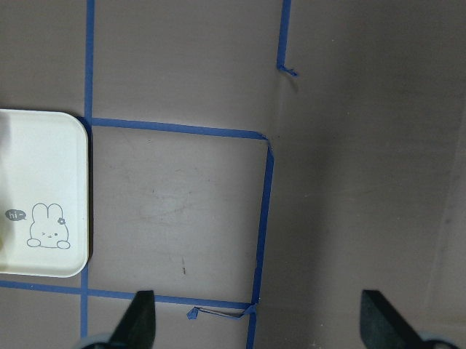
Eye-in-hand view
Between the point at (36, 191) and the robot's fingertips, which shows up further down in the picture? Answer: In the picture, the robot's fingertips appear further down.
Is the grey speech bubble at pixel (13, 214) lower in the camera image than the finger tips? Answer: No.
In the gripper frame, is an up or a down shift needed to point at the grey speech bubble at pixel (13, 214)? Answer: Move down.
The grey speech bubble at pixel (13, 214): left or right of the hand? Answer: I'm going with left.
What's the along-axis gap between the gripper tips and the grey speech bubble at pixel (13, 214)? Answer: Around 292 mm to go.
